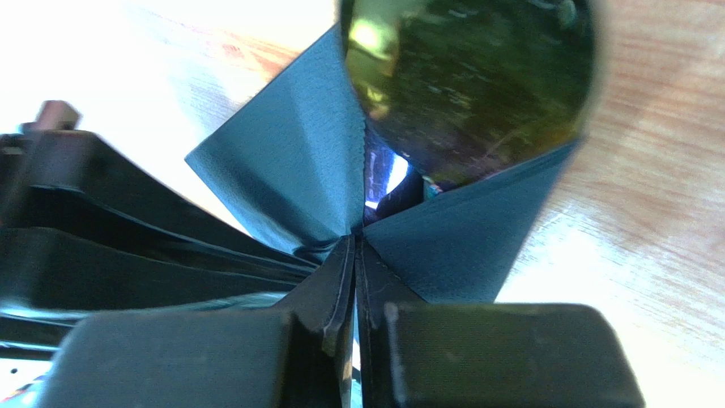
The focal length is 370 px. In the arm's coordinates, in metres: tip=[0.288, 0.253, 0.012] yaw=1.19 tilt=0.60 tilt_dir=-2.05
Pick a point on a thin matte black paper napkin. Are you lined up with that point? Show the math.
Thin matte black paper napkin: pixel (289, 162)
Where the gripper would land if lowered straight down: (357, 243)
Offset right in the image ≈ -0.029 m
Offset up in the image ≈ 0.030 m
Image right, in the arm's axes = (cos(yaw), sin(yaw)) = (cos(1.19), sin(1.19)) = (0.372, 0.928)
Image up, in the arm's axes = (-sin(yaw), cos(yaw)) = (-0.928, 0.372)
Move = offset right × image right + offset up × image up = -0.029 × (0.372, 0.928) + 0.030 × (-0.928, 0.372) = (-0.039, -0.016) m
New position = tip + move = (0.288, 0.253) + (-0.039, -0.016) = (0.249, 0.237) m
Length of the move = √((-0.039)² + (-0.016)²) = 0.042 m
Lined up (within 0.02 m)? 0.042 ≥ 0.02, so no
